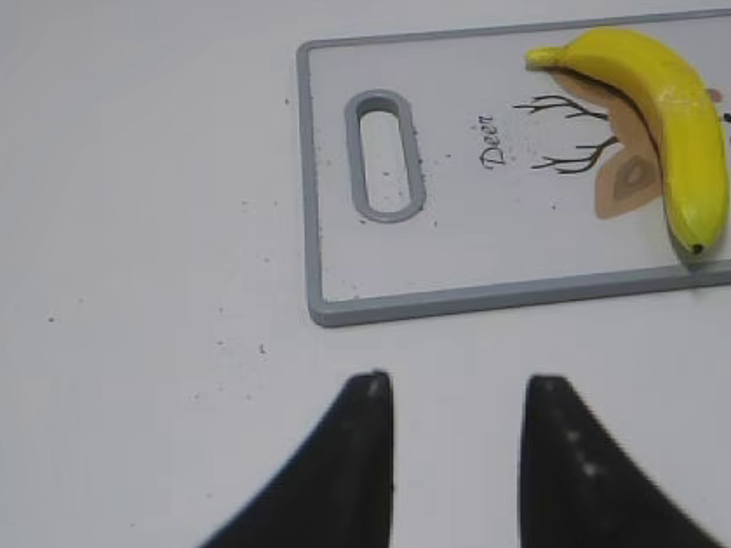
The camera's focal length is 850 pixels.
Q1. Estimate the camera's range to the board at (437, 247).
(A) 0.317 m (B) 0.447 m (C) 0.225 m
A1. (B) 0.447 m

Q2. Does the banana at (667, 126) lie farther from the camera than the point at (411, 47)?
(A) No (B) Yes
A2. (A) No

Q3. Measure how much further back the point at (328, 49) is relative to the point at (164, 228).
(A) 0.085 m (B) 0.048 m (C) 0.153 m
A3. (A) 0.085 m

